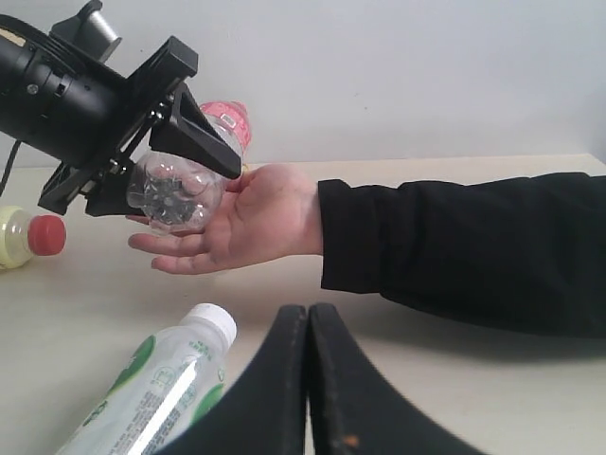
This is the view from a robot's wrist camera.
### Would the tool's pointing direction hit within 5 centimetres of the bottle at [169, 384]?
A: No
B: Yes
A

